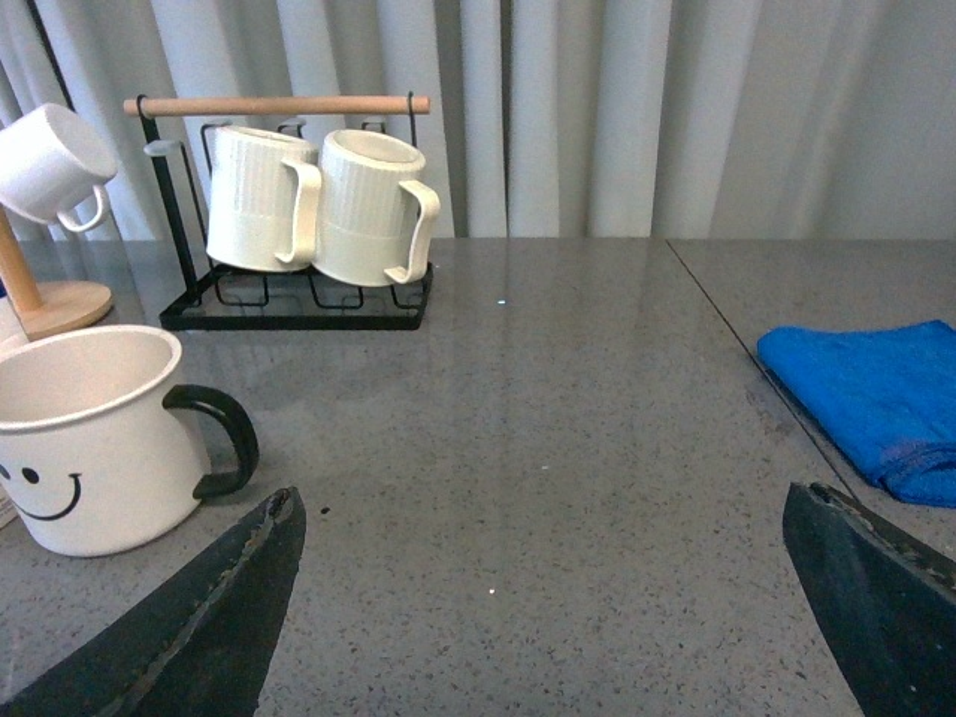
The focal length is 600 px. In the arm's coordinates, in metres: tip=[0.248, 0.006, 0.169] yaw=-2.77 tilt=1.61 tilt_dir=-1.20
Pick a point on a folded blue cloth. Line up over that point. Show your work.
Folded blue cloth: at (874, 395)
Going straight down, the gripper lands: below the picture
Error right in the picture ≈ 0.238 m
Error up in the picture ≈ 0.244 m
Picture right, in the arm's axes = (cos(yaw), sin(yaw)) = (cos(-2.77), sin(-2.77)) = (-0.932, -0.363)
Picture up, in the arm's axes = (-sin(yaw), cos(yaw)) = (0.363, -0.932)
Move = error right × picture right + error up × picture up = 0.238 × (-0.932, -0.363) + 0.244 × (0.363, -0.932) = (-0.133, -0.314) m
Target = tip + move = (0.248, 0.006) + (-0.133, -0.314) = (0.115, -0.308) m
Distance to move = √((-0.133)² + (-0.314)²) = 0.341 m
Already lined up (within 0.02 m)? 0.341 ≥ 0.02, so no
